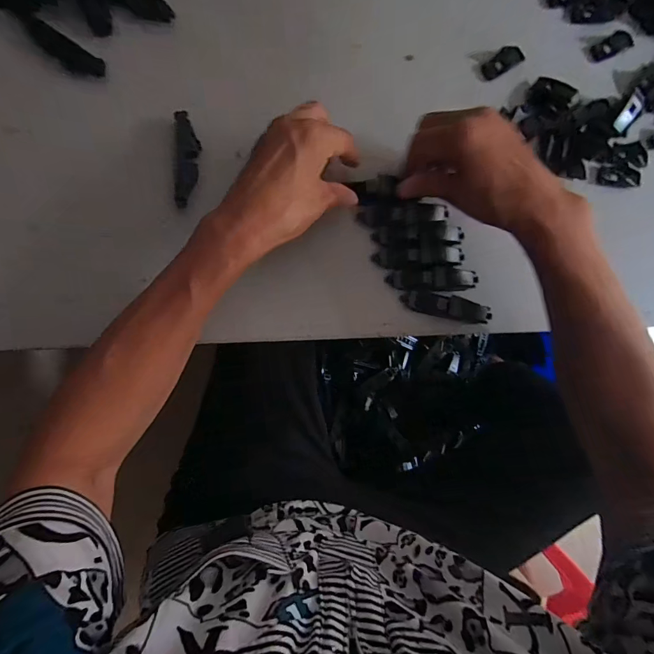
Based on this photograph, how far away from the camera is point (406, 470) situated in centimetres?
61.6

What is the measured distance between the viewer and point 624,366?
25.5cm

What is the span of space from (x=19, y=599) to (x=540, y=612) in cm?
28.2

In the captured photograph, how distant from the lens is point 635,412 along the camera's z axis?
254 millimetres

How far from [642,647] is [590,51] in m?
0.492

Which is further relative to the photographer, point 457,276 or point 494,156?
point 457,276

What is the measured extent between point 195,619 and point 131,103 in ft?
1.298

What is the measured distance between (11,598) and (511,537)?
2.157 ft

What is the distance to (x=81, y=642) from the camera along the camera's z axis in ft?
0.565

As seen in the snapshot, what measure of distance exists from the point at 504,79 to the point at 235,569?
0.479 metres

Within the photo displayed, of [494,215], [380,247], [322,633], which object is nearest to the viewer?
[322,633]

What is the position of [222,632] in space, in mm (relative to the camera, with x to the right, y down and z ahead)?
(-54, 157, 187)

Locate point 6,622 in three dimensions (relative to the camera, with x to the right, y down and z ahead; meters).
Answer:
(-0.140, 0.129, 0.159)

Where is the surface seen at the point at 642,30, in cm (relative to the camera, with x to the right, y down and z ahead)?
(32.4, -30.4, 37.2)

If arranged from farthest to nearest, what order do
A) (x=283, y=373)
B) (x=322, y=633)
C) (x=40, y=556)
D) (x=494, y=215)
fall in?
(x=283, y=373) > (x=494, y=215) > (x=322, y=633) > (x=40, y=556)

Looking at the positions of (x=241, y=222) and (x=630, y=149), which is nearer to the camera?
(x=241, y=222)

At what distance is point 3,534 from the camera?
18.7 cm

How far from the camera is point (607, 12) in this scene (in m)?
0.361

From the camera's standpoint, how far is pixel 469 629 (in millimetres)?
214

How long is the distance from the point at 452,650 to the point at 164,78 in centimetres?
48.3

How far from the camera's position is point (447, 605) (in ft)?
0.755

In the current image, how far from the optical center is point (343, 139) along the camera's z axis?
271 mm

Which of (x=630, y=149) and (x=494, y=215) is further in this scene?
(x=630, y=149)
